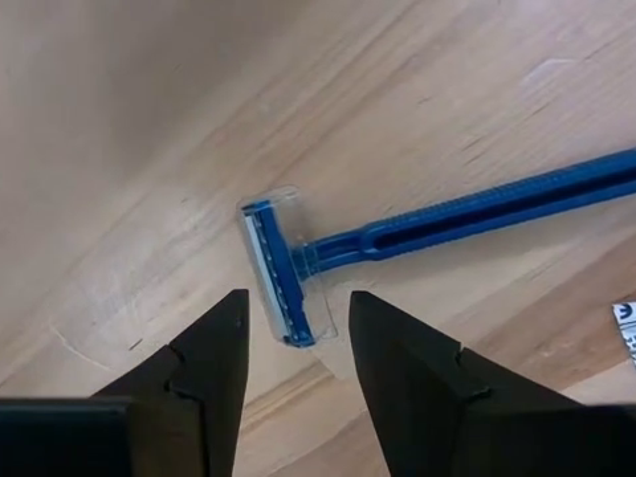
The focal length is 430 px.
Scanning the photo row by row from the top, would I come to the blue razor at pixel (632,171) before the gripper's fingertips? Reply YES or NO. YES
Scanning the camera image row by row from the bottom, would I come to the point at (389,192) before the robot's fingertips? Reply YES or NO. NO
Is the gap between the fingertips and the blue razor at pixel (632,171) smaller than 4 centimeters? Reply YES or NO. NO
